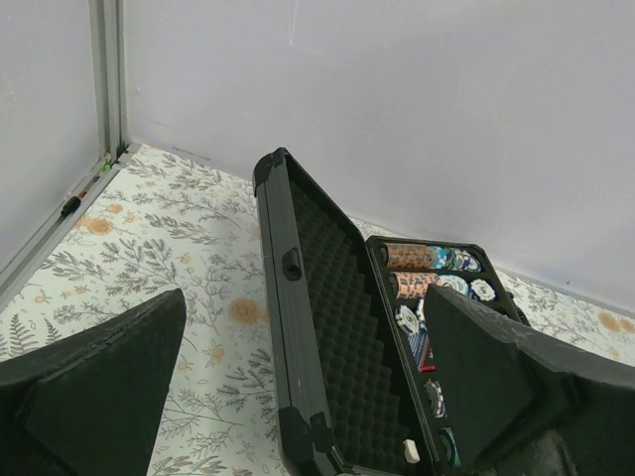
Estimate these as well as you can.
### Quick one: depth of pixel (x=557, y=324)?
approx. 700 mm

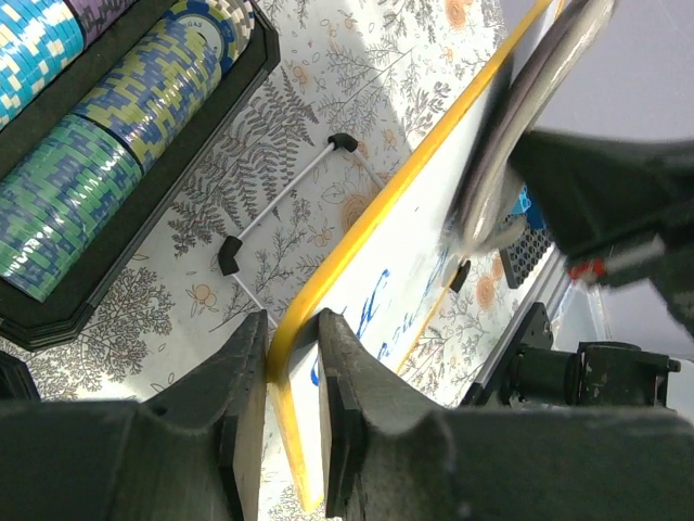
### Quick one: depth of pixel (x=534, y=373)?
approx. 545 mm

